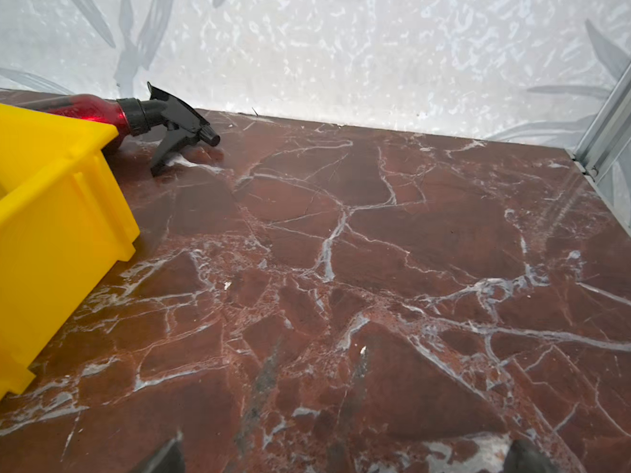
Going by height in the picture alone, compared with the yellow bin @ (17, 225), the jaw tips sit lower.
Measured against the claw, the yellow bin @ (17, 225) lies left.
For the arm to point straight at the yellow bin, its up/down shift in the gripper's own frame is 39 millimetres up.
